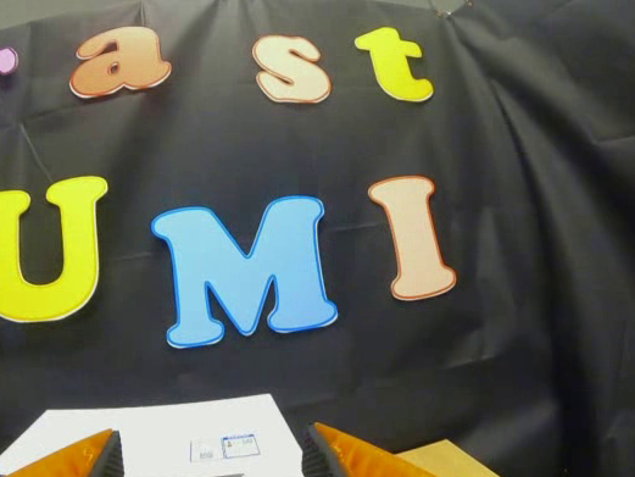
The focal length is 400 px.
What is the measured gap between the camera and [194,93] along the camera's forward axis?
2.493 ft

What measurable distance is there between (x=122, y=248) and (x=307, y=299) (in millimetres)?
386

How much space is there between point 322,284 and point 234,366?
0.26m

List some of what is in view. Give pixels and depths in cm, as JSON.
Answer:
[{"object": "microwave", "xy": [201, 458], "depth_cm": 39.6}]

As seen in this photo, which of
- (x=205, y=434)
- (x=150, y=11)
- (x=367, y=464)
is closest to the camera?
(x=367, y=464)

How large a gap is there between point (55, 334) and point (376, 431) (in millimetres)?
711

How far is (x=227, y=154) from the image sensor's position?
0.77 metres

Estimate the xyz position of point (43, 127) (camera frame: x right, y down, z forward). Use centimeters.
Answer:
(-55.4, -28.8, 64.1)

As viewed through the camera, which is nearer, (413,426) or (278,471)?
(278,471)

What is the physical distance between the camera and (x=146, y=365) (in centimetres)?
66.0

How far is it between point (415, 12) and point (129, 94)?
911mm

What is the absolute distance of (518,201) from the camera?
0.93 metres

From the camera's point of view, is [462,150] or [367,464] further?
[462,150]

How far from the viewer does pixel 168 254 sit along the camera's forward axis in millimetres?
706

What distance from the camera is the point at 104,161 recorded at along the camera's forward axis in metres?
0.67

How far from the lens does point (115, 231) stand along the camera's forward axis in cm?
67.2

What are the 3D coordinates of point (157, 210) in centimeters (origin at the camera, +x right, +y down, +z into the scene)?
(-30.6, -6.6, 70.8)

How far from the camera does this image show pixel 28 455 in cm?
33.0
